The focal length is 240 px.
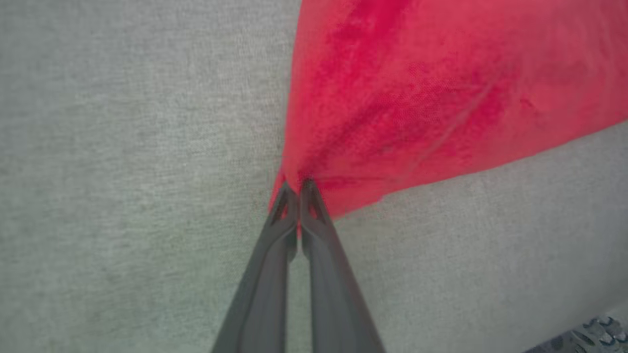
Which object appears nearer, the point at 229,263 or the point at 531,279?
the point at 229,263

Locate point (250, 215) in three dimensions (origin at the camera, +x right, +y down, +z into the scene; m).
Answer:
(-0.030, 0.018, 0.117)

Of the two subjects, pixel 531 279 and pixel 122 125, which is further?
pixel 531 279

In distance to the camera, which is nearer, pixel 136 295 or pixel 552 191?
pixel 136 295

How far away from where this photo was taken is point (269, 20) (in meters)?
0.125

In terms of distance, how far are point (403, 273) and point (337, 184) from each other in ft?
0.195

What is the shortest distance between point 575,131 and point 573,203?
0.148 feet

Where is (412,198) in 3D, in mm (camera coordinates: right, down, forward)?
(52, 12, 130)

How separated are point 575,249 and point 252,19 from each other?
9.16 inches

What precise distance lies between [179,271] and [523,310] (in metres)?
0.186

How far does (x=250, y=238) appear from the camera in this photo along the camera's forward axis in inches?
4.58

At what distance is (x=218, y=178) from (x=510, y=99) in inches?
6.21

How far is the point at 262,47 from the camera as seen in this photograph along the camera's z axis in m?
0.123

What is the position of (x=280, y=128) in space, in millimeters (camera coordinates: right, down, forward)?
(-17, -24, 120)

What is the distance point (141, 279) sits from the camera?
0.109 meters

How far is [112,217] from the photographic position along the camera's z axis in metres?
0.108

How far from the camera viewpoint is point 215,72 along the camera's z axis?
0.391 ft

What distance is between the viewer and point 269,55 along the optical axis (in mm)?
123

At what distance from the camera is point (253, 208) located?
4.61 inches

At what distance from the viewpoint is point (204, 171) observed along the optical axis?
0.377 feet

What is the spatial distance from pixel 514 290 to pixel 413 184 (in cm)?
8.8
